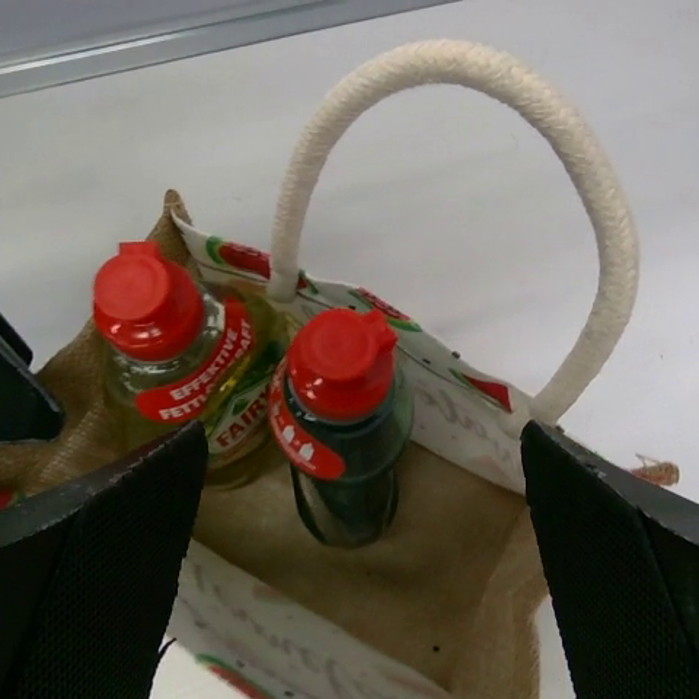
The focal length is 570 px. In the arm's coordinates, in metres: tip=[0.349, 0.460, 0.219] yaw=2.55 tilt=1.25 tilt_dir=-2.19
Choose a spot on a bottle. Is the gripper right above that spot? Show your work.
Bottle: pixel (341, 407)
Where the gripper would land: (354, 454)
Offset right in the picture ≈ -0.005 m
Offset up in the picture ≈ 0.009 m
Picture right, in the arm's axes = (cos(yaw), sin(yaw)) = (cos(2.55), sin(2.55)) = (-0.830, 0.558)
Picture up, in the arm's axes = (-sin(yaw), cos(yaw)) = (-0.558, -0.830)
Move = offset right × picture right + offset up × picture up = -0.005 × (-0.830, 0.558) + 0.009 × (-0.558, -0.830) = (-0.001, -0.010) m
New position = tip + move = (0.349, 0.460) + (-0.001, -0.010) = (0.348, 0.450) m
Distance to move = √((-0.001)² + (-0.010)²) = 0.010 m
Lined up (within 0.02 m)? 0.010 < 0.02, so yes
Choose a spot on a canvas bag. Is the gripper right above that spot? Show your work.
Canvas bag: pixel (423, 612)
Where the gripper would land: (354, 454)
Offset right in the picture ≈ 0.048 m
Offset up in the picture ≈ -0.053 m
Picture right, in the arm's axes = (cos(yaw), sin(yaw)) = (cos(2.55), sin(2.55)) = (-0.830, 0.558)
Picture up, in the arm's axes = (-sin(yaw), cos(yaw)) = (-0.558, -0.830)
Move = offset right × picture right + offset up × picture up = 0.048 × (-0.830, 0.558) + (-0.053) × (-0.558, -0.830) = (-0.010, 0.071) m
New position = tip + move = (0.349, 0.460) + (-0.010, 0.071) = (0.339, 0.531) m
Distance to move = √((-0.010)² + 0.071²) = 0.072 m
Lined up (within 0.02 m)? 0.072 ≥ 0.02, so no
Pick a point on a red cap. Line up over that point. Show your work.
Red cap: pixel (147, 299)
Where the gripper would land: (354, 454)
Offset right in the picture ≈ -0.058 m
Offset up in the picture ≈ 0.034 m
Picture right, in the arm's axes = (cos(yaw), sin(yaw)) = (cos(2.55), sin(2.55)) = (-0.830, 0.558)
Picture up, in the arm's axes = (-sin(yaw), cos(yaw)) = (-0.558, -0.830)
Move = offset right × picture right + offset up × picture up = -0.058 × (-0.830, 0.558) + 0.034 × (-0.558, -0.830) = (0.029, -0.061) m
New position = tip + move = (0.349, 0.460) + (0.029, -0.061) = (0.378, 0.399) m
Distance to move = √(0.029² + (-0.061)²) = 0.068 m
Lined up already (within 0.02 m)? 0.068 ≥ 0.02, so no
